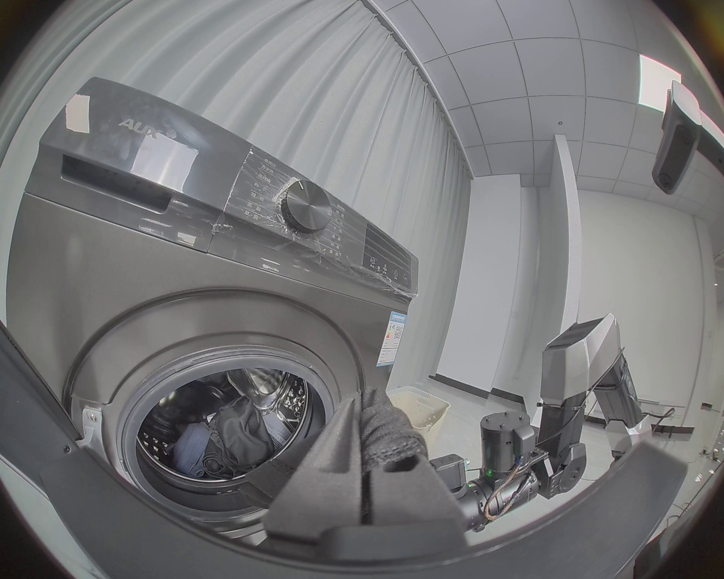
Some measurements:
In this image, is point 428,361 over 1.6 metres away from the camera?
Yes
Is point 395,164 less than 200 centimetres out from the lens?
Yes
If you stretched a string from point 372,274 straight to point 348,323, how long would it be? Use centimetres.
Around 8.5 centimetres
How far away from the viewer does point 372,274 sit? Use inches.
Around 12.2 inches
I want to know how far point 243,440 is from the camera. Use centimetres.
Around 31.5 centimetres
